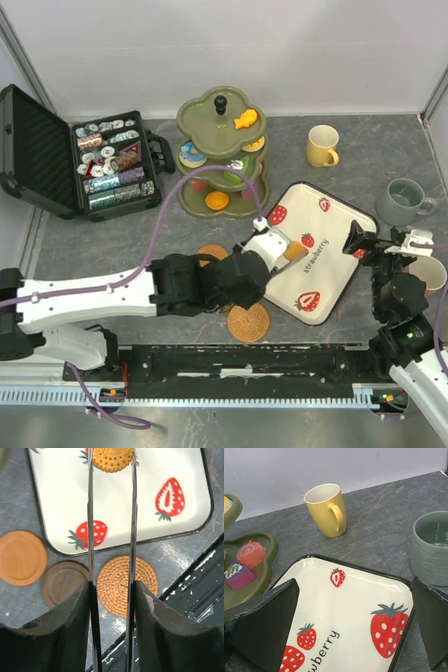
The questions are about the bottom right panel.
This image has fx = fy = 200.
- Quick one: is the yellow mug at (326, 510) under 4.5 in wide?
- Yes
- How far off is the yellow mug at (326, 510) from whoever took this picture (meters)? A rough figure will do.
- Approx. 0.41 m
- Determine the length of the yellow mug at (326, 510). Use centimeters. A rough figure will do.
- Approx. 12 cm
